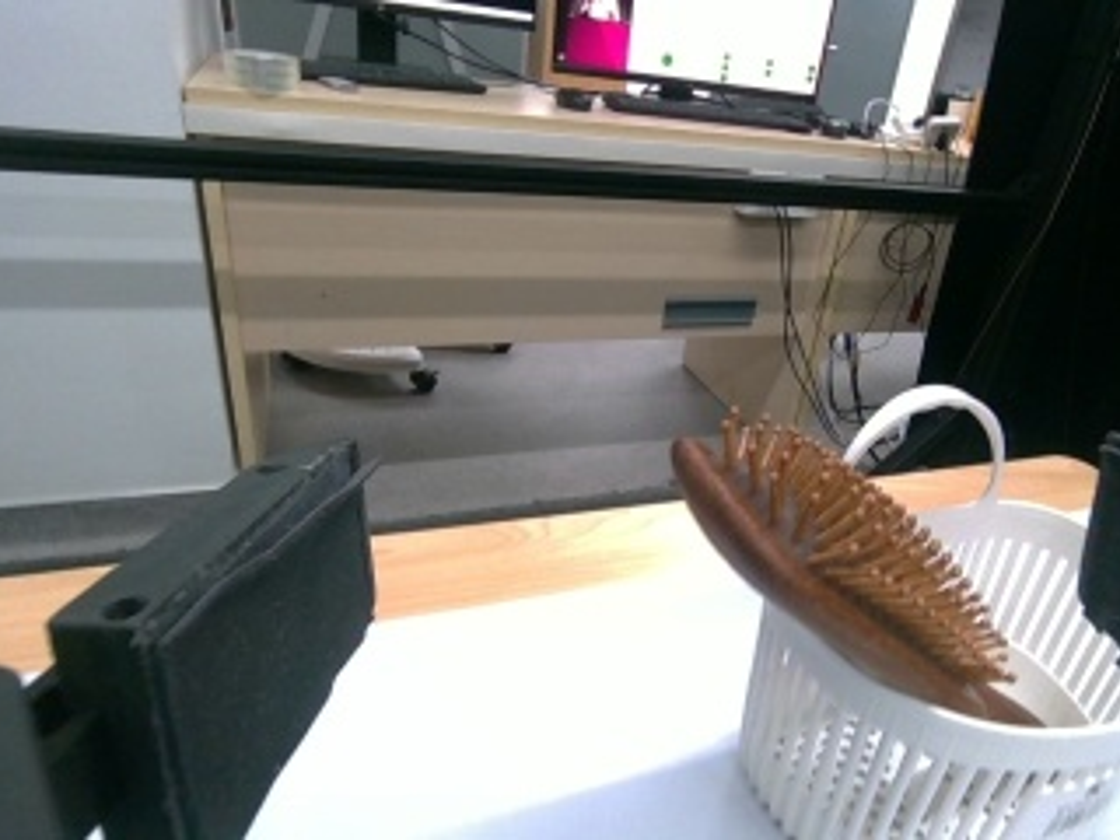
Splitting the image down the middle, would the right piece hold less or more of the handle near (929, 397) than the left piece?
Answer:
more
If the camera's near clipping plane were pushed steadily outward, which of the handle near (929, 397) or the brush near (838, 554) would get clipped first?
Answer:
the brush
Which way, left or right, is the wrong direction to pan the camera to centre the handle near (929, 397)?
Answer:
left
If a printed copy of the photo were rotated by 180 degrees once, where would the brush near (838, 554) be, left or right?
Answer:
left
